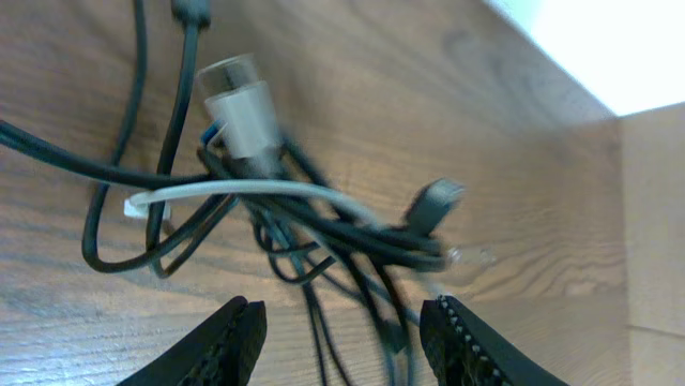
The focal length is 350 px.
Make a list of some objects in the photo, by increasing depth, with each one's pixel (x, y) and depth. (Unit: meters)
1. black cable: [202, 231], 0.199 m
2. black cable: [305, 279], 0.234 m

